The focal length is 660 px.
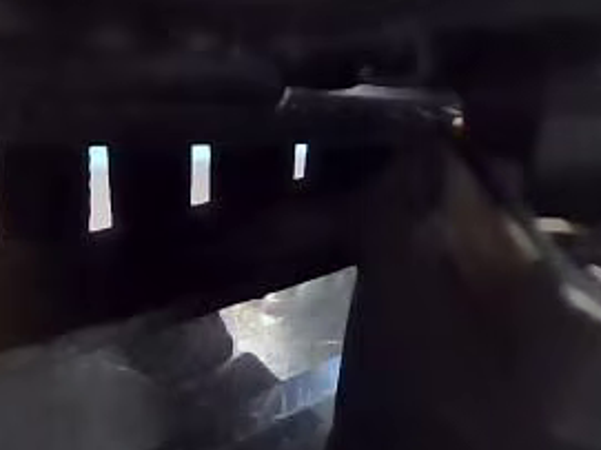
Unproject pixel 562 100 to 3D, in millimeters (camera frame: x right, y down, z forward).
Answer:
(21, -10, 58)

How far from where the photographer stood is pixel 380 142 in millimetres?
80

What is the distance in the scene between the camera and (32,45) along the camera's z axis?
2.03 inches

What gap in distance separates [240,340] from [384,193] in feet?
0.075

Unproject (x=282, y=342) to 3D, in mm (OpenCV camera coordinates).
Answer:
(-2, 14, 78)

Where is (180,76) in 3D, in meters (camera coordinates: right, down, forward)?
(-0.010, -0.013, 0.058)

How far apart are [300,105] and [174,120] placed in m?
0.014

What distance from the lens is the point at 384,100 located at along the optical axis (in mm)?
68

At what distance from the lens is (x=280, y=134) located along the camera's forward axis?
0.078 metres

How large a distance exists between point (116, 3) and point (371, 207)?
0.115 feet

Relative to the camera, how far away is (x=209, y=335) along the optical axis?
7.3 centimetres

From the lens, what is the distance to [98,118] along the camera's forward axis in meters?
0.069

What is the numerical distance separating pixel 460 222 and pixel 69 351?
4.1cm

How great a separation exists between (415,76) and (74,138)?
4.2cm

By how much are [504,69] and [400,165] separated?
13mm

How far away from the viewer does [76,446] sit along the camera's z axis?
0.069 meters

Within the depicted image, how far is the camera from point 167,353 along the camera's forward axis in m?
0.071

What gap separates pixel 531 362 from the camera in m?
0.055
